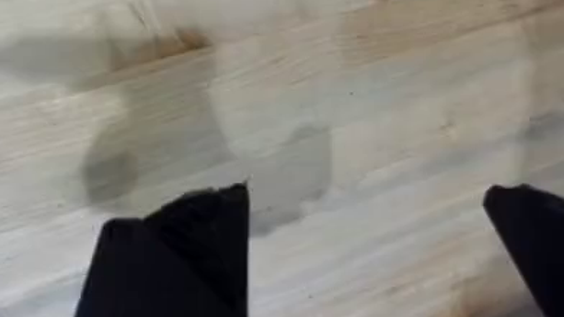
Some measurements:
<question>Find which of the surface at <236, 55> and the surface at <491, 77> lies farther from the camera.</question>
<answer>the surface at <491, 77></answer>
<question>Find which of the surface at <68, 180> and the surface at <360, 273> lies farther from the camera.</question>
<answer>the surface at <360, 273></answer>
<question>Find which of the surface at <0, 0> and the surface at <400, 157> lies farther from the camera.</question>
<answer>the surface at <400, 157></answer>
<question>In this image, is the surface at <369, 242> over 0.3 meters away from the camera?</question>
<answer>yep</answer>
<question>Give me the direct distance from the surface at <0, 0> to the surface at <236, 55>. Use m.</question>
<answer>about 0.172 meters</answer>
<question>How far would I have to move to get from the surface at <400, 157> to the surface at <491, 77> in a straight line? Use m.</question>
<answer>about 0.117 meters</answer>
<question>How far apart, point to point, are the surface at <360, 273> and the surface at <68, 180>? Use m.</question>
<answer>about 0.260 meters</answer>
